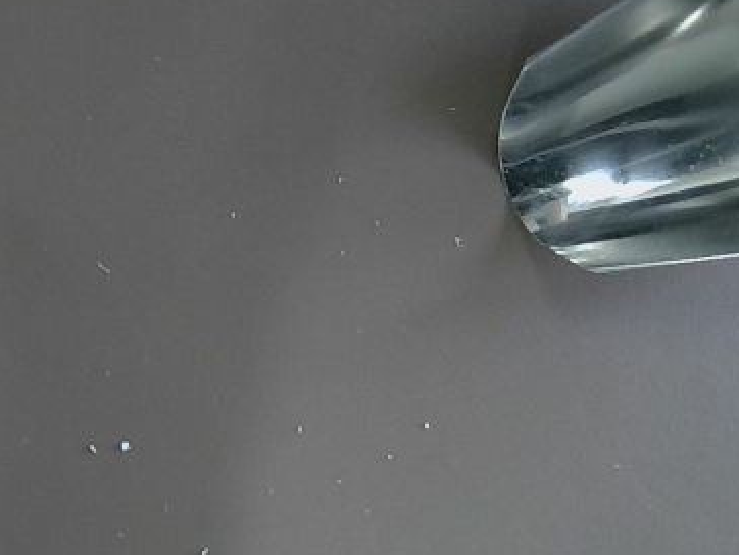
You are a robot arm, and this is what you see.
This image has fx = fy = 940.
Q1. Depth of the point at [78, 341] from the viewer, in centimeters?
A1. Around 31.8 cm.

Q2. How long would a straight line from the point at [307, 62] to the point at [707, 319] be, in centimeters?
A2. Estimated: 15.9 cm.

Q3. How far is the point at [188, 343] from where the picture was taken, in centimeters?
A3. The point at [188, 343] sits about 31.9 cm away.

Q4. Please report the distance between the lens and the point at [307, 62]. Give it in centimeters.
A4. 31.8 cm from the camera.

Q5. Looking at this photo, what's the depth of the point at [707, 319], in centimeters?
A5. The point at [707, 319] sits about 32.3 cm away.

Q6. please estimate depth for the point at [201, 527]
Give it in centimeters.
A6. Depth: 32.0 cm.

Q7. depth from camera for the point at [70, 329]
Give it in centimeters.
A7. Approximately 31.8 cm.

Q8. The point at [576, 531]: less than 80 cm from camera? Yes or no?
A8. Yes.

